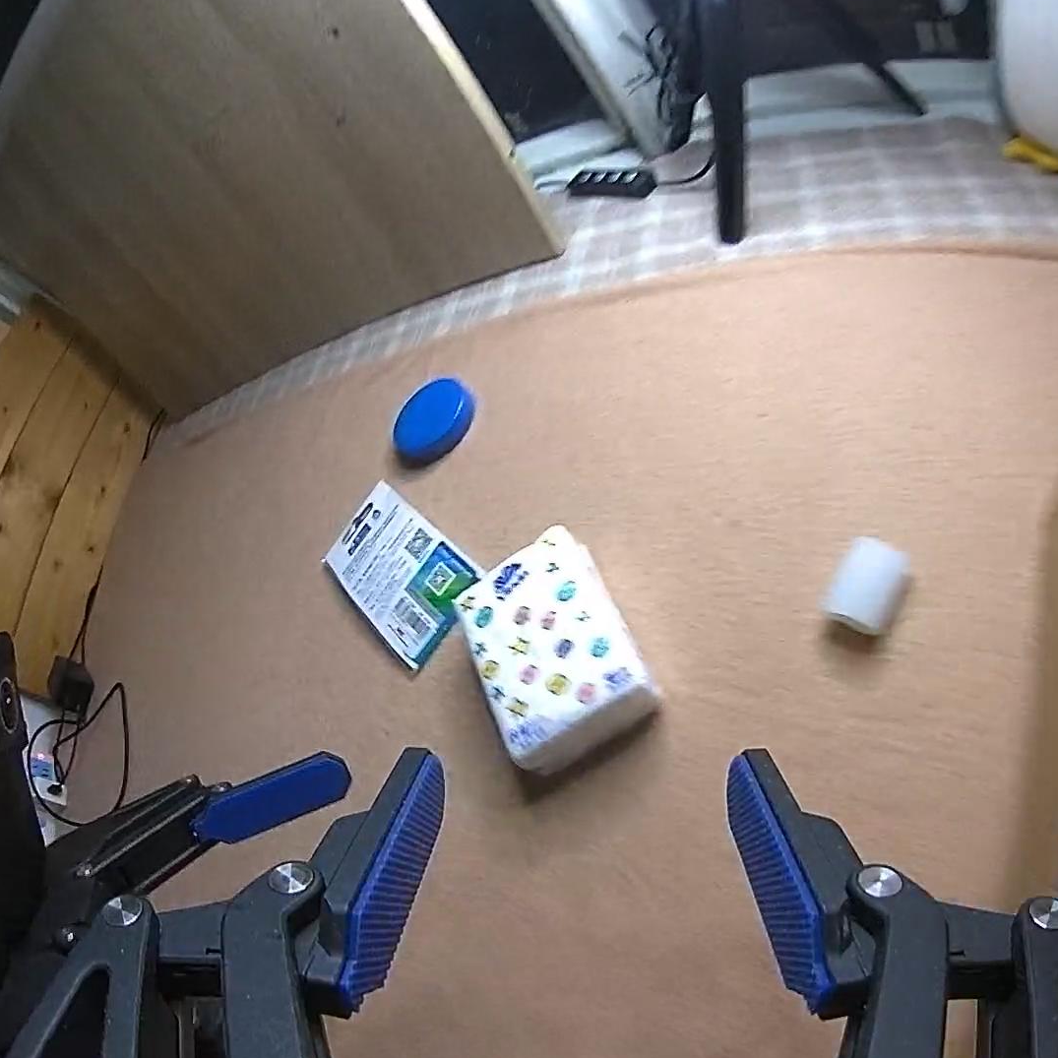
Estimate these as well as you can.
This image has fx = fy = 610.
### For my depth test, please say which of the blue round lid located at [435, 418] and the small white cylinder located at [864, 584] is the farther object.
Probably the blue round lid.

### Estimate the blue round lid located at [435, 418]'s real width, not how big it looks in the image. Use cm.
About 5.3 centimeters across.

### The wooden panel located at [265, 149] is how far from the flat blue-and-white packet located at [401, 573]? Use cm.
It's about 31.6 centimeters.

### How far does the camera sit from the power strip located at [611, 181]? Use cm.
It's about 33.5 centimeters away.

